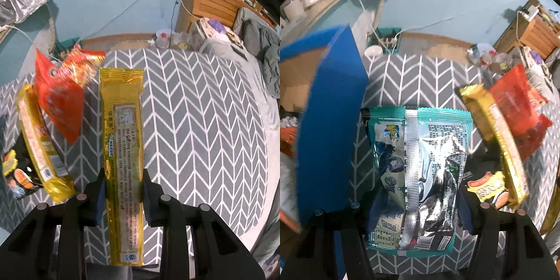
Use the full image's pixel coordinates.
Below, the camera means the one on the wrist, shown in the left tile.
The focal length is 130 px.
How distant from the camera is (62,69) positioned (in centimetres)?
15.1

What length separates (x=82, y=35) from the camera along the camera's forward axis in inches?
35.06

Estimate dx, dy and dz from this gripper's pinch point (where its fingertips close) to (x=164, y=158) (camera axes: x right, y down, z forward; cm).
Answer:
(4.8, -1.1, 5.1)

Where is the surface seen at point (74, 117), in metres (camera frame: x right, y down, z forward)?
(-0.083, -0.029, 0.152)

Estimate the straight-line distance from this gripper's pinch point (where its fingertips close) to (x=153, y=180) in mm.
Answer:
60

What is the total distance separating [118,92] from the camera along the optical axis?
0.367 feet

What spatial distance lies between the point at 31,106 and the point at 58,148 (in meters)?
0.089

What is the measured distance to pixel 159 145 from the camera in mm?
182

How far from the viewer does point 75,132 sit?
0.169 m

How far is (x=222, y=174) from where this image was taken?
17.9 cm

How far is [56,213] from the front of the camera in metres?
0.060

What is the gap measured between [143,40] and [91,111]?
127.8 cm

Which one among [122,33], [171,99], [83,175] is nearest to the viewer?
[83,175]

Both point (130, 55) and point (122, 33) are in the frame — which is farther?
point (122, 33)

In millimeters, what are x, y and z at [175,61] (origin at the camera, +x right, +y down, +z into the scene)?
(69, -144, 209)

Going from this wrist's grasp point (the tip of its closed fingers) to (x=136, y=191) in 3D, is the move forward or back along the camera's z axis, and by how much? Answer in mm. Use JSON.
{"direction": "back", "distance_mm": 26}

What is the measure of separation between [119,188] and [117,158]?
25 mm

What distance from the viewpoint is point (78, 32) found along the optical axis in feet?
2.746

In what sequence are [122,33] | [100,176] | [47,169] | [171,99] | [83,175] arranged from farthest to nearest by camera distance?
[122,33], [171,99], [83,175], [47,169], [100,176]

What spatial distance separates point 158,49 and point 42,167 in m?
0.281

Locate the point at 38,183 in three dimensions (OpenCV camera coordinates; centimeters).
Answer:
(-14.8, 6.6, 14.7)

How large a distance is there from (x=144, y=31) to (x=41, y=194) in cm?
141.2

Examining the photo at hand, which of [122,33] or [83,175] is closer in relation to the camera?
[83,175]

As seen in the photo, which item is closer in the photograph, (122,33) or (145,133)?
(145,133)

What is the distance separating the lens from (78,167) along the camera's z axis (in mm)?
172

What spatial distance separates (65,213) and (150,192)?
58mm

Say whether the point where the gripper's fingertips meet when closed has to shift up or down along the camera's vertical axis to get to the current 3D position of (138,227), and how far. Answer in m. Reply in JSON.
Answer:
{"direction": "down", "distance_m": 0.040}
